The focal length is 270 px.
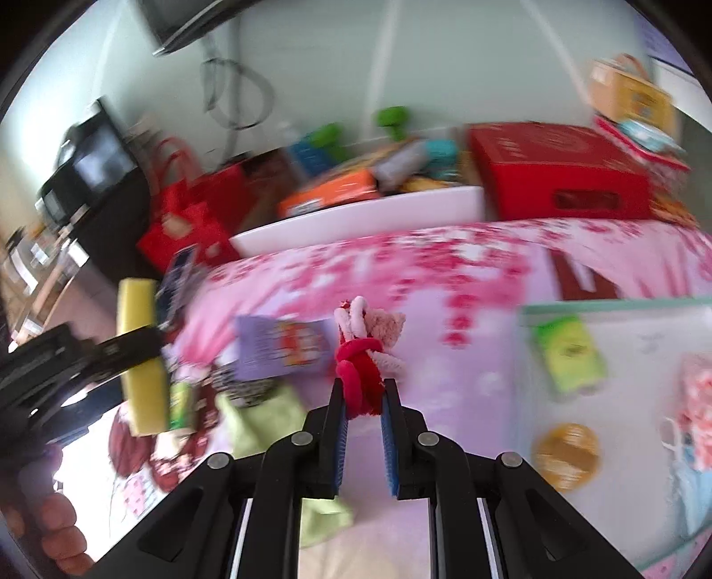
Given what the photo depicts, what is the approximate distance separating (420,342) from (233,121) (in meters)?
0.695

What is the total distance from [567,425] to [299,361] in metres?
0.224

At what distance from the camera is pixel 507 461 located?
0.061 metres

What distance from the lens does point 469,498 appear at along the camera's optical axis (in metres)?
0.049

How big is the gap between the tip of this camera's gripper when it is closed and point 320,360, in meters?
0.125

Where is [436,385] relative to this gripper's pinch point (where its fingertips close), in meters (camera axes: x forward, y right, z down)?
(0.090, 0.063, 0.023)

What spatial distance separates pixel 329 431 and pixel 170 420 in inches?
4.64

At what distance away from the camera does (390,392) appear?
0.102 metres

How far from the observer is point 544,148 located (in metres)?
0.323

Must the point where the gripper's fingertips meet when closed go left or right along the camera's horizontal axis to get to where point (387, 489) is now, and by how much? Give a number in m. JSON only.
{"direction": "right", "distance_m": 0.020}

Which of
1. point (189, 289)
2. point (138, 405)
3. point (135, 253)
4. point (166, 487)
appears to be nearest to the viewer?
point (138, 405)

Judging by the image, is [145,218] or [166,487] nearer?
[166,487]

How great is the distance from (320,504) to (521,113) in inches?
29.47

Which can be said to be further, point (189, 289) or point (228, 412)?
point (189, 289)

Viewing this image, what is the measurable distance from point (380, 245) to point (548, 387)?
0.262 m

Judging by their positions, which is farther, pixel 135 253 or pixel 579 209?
pixel 135 253

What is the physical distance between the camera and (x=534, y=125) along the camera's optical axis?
1.289ft

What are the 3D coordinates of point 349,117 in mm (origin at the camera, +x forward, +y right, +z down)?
(510, -26, -450)

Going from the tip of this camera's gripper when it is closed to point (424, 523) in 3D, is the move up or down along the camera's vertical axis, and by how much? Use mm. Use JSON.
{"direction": "down", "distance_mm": 115}

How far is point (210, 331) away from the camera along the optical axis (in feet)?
1.171

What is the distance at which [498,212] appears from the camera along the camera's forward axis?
1.244 feet

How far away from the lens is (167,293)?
41.8 centimetres

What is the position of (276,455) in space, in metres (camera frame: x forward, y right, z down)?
(0.066, -0.023, 0.039)

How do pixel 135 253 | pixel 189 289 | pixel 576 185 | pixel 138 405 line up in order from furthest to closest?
1. pixel 135 253
2. pixel 189 289
3. pixel 576 185
4. pixel 138 405

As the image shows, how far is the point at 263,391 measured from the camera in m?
0.247

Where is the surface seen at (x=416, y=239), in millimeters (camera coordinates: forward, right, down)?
(338, 72, -96)

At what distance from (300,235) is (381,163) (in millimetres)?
169
